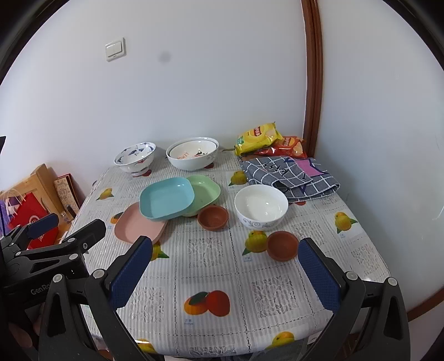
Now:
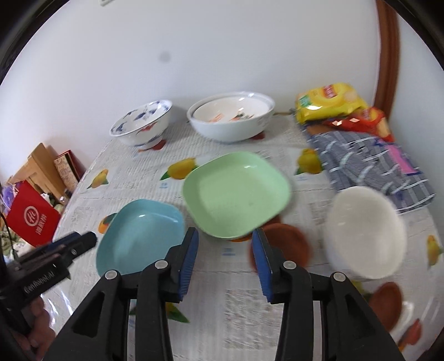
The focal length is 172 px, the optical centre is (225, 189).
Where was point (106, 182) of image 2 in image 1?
[112, 195]
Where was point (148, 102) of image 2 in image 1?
[137, 143]
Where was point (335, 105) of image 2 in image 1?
[260, 140]
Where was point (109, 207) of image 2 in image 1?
[117, 209]
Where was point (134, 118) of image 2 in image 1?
[128, 153]
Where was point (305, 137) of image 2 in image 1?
[240, 163]
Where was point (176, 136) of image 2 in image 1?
[158, 167]
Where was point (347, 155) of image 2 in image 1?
[256, 170]
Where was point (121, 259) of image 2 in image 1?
[129, 233]
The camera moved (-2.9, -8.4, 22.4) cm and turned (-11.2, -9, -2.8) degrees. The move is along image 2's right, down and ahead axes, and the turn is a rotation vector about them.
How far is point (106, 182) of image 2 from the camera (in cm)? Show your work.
Same point in image 1: (112, 195)
Lens distortion: too large to triangulate
Estimated depth: about 34.7 cm
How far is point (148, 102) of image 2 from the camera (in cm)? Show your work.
Same point in image 1: (137, 143)
Lens distortion: too large to triangulate
Estimated depth: about 44.3 cm
